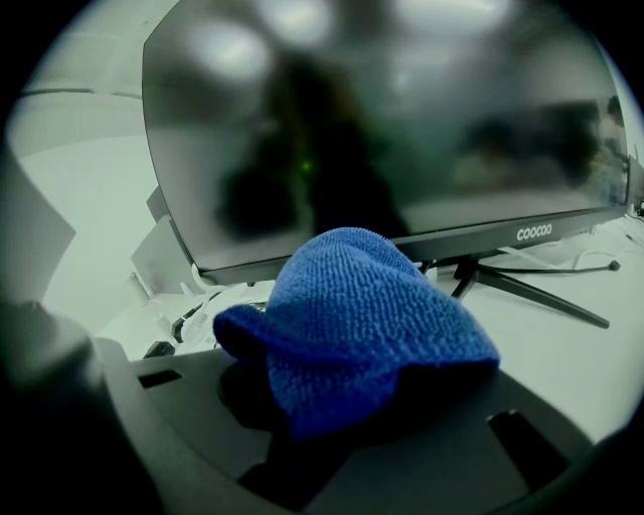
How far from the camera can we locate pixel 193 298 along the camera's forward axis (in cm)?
39.6

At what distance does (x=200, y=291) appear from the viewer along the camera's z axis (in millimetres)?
383
